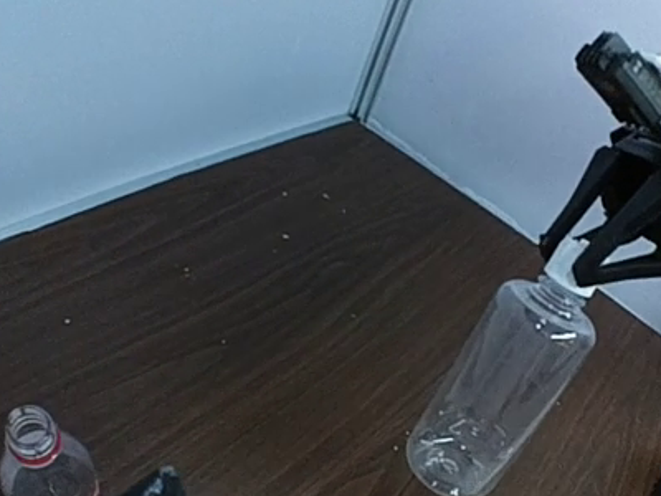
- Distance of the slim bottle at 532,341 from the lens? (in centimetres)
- 30.2 cm
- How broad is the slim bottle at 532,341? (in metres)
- 0.063 m
